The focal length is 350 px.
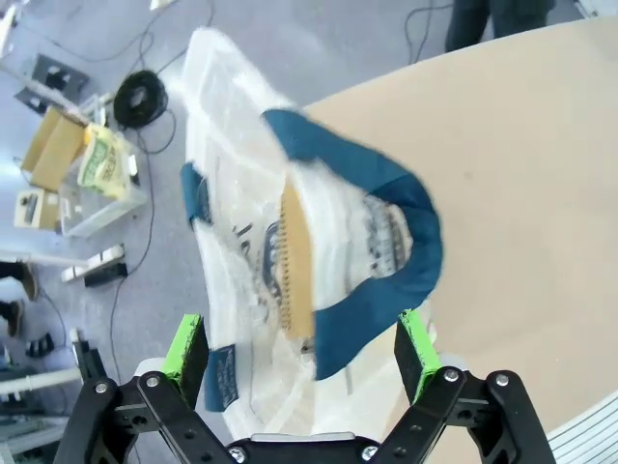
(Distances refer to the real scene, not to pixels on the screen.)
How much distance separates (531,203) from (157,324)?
161.9 centimetres

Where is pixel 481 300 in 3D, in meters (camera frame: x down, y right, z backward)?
(0.084, 0.228, -0.420)

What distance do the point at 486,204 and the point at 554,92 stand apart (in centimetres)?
23.1

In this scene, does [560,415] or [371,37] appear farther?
[371,37]

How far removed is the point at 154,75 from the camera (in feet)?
5.617

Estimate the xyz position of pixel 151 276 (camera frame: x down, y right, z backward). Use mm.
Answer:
(197, -773, -1596)

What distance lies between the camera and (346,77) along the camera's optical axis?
145.8 centimetres

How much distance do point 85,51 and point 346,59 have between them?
6.506 ft

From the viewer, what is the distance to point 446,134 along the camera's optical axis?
45.3 cm

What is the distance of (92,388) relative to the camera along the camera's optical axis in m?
0.086

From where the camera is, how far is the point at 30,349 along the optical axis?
6.035 feet

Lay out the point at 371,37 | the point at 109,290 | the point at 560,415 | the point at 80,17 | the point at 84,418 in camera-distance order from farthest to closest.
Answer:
the point at 80,17, the point at 109,290, the point at 371,37, the point at 560,415, the point at 84,418

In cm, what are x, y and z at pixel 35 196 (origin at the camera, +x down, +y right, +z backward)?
(-23.3, -159.6, -159.4)

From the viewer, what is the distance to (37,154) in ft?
4.790

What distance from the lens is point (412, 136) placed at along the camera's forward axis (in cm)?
46.4

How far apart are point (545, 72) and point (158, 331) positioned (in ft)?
5.699

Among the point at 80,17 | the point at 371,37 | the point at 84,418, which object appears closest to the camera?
the point at 84,418

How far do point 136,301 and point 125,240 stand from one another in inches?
12.77

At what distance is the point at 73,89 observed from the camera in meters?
1.879

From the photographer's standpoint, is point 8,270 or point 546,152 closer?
point 546,152

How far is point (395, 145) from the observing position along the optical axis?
1.539 feet

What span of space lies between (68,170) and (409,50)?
6.170 ft
